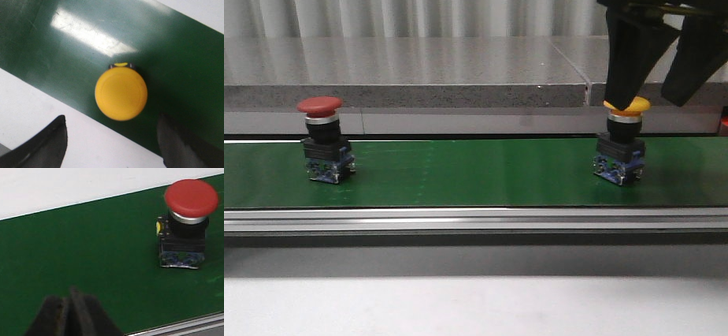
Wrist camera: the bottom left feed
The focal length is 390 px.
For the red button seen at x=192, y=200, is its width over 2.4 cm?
yep
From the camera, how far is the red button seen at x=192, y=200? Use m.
0.288 m
